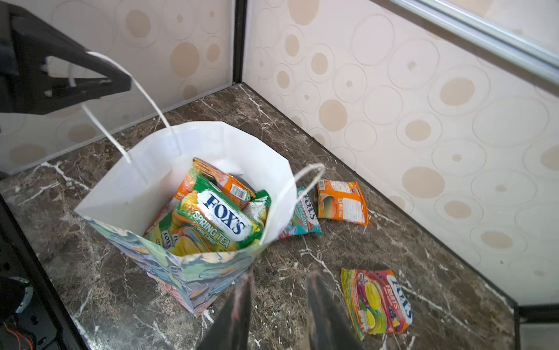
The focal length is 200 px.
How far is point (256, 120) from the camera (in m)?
0.710
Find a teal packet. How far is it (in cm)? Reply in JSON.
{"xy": [303, 224], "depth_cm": 49.1}
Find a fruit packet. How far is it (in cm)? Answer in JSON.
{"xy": [379, 306], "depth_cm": 40.7}
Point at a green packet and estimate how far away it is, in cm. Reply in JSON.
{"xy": [206, 225], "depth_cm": 30.1}
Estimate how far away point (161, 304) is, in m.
0.368
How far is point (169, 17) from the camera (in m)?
0.537
